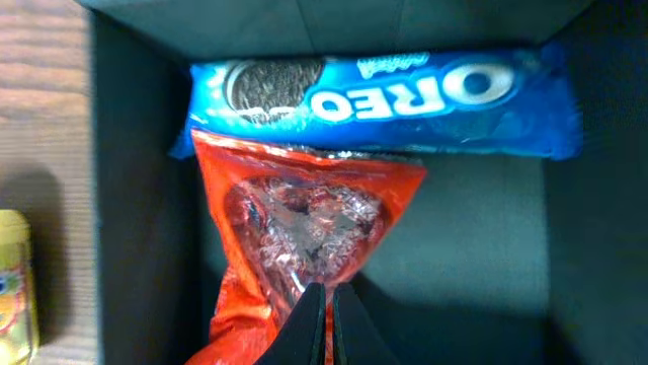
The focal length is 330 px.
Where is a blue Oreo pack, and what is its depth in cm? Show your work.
Pixel: (482, 101)
Edge pixels: (192, 101), (574, 102)
Size in pixels = sqrt((574 - 192)**2 + (102 - 101)**2) = 382 px
True size ~ 16.9 cm
Distance from the camera = focal length * true size / size in pixels = 330 * 16.9 / 382 = 14.6 cm
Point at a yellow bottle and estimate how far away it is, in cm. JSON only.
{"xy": [18, 331], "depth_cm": 18.2}
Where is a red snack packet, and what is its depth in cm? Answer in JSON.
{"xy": [307, 206], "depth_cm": 13.9}
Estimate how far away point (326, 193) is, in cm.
13.9
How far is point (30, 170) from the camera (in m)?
0.209
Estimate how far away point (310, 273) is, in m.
0.136
